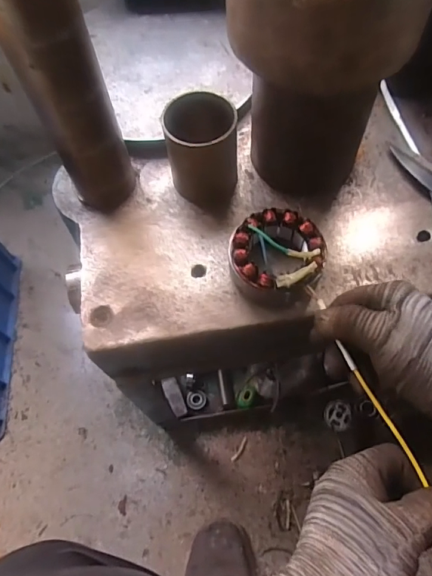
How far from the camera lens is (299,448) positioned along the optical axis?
773 millimetres

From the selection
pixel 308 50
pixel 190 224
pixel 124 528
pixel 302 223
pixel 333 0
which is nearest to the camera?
pixel 333 0

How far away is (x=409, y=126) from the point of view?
495mm

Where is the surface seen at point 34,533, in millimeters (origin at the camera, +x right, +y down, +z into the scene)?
(-305, 413, 738)

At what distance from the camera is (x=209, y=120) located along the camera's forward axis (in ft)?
1.340

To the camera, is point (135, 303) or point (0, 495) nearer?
point (135, 303)

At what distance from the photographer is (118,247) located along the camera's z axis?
0.448m

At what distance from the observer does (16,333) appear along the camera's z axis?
89.6cm

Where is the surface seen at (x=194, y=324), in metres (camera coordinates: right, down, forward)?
(-0.020, 0.034, 0.408)

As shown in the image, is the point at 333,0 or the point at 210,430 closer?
the point at 333,0

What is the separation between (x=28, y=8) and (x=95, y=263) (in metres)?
0.220

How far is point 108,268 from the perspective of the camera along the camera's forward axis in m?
0.438

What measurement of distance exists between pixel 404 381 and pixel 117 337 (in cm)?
24.5

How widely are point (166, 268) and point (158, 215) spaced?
6.5 centimetres

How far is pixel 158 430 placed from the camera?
2.614 ft

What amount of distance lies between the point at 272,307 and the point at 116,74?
1.141 ft

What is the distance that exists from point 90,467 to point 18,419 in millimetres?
170

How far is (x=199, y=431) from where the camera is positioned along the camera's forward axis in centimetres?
79.0

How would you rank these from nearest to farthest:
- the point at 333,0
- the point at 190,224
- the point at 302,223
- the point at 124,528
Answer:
1. the point at 333,0
2. the point at 302,223
3. the point at 190,224
4. the point at 124,528

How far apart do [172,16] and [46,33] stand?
1.034ft

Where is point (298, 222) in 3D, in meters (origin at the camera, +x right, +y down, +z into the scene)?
(0.077, -0.061, 0.409)

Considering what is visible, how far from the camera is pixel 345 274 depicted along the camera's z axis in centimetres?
42.4

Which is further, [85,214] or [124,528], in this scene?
[124,528]
